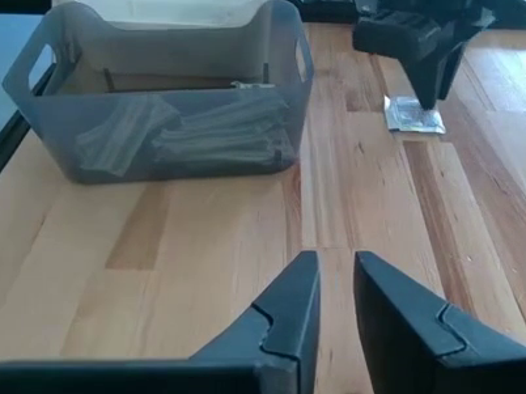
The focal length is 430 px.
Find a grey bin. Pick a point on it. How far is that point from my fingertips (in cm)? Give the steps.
Where the fingertips would meet: pixel (342, 268), depth ≈ 10.9 cm
Grey bin: pixel (169, 104), depth ≈ 27.0 cm
Forward = object depth − fingertip depth = 27.0 − 10.9 = 16.1 cm
Right of the fingertips ≈ -9.4 cm
Down from the fingertips ≈ -7.7 cm
Total distance = √(forward² + right² + down²) = √(16.1² + (-9.4)² + (-7.7)²) = 20.2 cm
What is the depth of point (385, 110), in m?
0.389
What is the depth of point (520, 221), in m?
0.303
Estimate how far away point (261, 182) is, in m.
0.319
